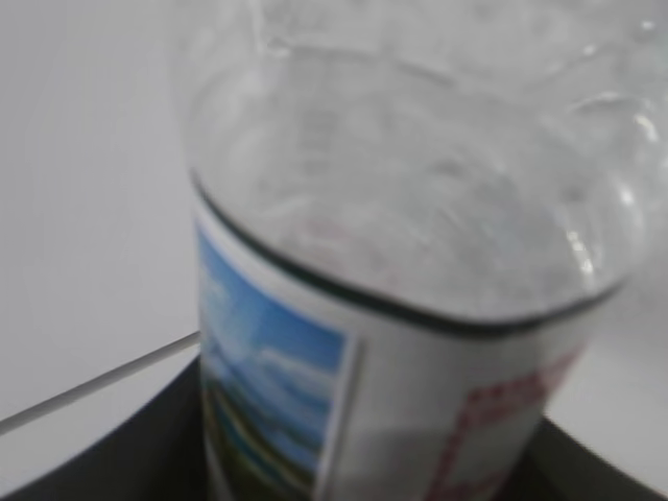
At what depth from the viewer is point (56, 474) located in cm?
7.0

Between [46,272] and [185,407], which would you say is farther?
[46,272]

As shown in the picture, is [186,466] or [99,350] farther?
[99,350]

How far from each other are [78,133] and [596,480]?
29.6 cm

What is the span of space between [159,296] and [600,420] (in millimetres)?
247

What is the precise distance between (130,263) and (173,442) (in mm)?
248

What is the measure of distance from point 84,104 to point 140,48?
0.05m

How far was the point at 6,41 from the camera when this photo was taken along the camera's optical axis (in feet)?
0.88

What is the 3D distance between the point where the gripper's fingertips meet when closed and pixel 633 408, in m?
0.16

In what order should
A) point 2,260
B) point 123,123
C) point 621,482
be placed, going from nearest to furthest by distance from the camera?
point 621,482, point 2,260, point 123,123

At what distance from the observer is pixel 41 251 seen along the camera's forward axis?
281 mm

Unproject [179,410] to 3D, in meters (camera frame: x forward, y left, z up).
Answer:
(0.087, 0.026, -0.030)

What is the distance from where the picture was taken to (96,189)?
29.5 centimetres

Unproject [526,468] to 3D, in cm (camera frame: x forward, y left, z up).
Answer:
(7.4, -2.8, -3.4)

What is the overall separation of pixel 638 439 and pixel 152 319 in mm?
262

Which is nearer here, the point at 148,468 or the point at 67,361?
the point at 148,468

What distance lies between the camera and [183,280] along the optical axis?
1.070ft

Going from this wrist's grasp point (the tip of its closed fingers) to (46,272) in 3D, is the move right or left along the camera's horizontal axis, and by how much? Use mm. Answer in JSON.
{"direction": "left", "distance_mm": 159}

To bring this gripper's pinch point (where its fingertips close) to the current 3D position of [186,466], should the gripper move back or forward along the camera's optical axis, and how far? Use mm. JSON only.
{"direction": "back", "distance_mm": 36}

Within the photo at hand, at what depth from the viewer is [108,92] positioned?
0.977 feet

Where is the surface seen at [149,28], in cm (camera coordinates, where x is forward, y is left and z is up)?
(31.1, 11.0, 12.3)

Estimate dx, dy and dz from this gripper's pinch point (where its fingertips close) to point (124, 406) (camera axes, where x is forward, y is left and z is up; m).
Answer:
(0.191, 0.128, -0.072)

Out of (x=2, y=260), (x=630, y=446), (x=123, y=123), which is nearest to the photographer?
(x=630, y=446)

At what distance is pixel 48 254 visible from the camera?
11.13 inches

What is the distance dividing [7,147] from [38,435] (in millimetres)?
157

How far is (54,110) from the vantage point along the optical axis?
0.925 feet

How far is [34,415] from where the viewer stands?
11.16 inches
